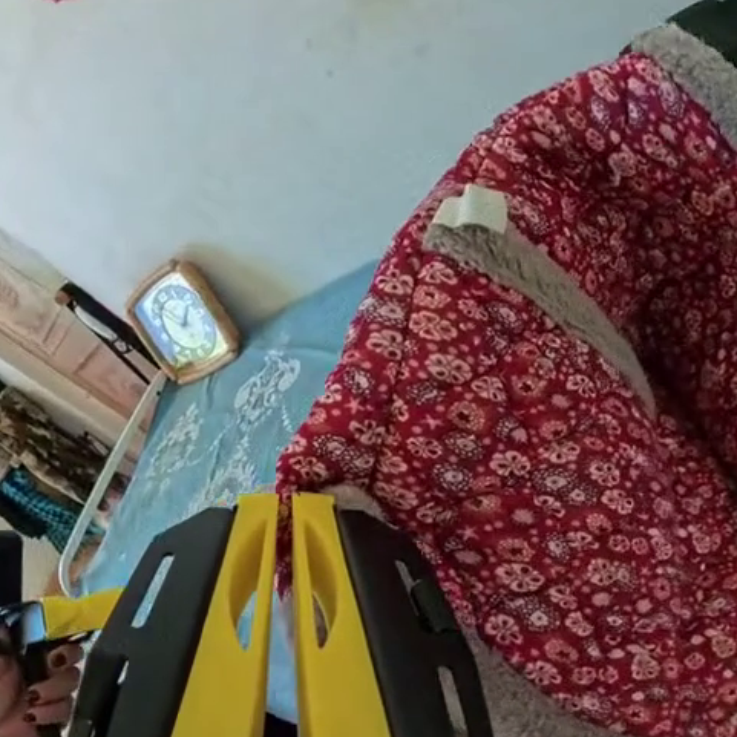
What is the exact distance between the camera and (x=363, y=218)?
88.6cm

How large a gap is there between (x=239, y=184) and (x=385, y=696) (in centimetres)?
97.0

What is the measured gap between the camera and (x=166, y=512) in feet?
2.544

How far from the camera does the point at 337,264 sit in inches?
38.31

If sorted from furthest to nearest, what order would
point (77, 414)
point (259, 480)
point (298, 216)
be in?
point (77, 414) > point (298, 216) > point (259, 480)

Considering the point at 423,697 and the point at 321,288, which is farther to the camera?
the point at 321,288

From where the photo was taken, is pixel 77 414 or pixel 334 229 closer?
pixel 334 229

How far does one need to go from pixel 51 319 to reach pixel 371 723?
1.795 meters

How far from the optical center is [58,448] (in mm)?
1626

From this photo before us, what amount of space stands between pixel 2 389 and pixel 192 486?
65.44 inches

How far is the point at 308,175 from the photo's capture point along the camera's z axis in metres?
0.845

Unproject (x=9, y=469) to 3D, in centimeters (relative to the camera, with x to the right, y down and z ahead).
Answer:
(-168.1, 36.8, 154.3)

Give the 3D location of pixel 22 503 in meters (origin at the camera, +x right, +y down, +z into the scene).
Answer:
(-1.722, 0.568, 1.623)

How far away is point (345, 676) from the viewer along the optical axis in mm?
59

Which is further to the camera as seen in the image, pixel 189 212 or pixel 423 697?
pixel 189 212

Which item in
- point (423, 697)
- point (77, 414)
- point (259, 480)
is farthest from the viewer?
point (77, 414)

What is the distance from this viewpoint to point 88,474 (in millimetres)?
1667

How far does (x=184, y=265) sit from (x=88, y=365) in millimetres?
945

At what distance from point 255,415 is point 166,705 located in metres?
0.789

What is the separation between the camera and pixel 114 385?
1.632 meters

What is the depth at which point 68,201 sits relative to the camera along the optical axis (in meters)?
0.929

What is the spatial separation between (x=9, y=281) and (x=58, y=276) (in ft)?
1.030

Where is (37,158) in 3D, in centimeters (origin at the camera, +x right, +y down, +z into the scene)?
(-75.5, -59.3, 83.9)
